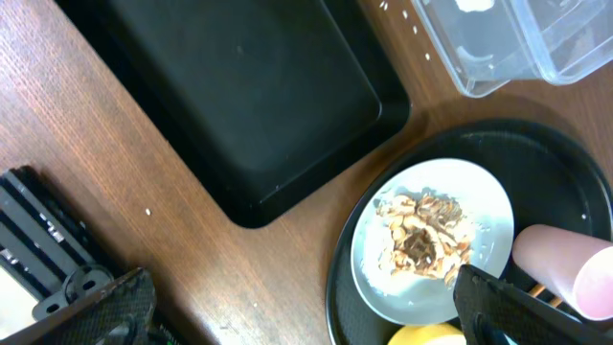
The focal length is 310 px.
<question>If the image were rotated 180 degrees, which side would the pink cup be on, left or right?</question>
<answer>left</answer>
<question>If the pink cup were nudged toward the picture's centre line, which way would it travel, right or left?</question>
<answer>left</answer>
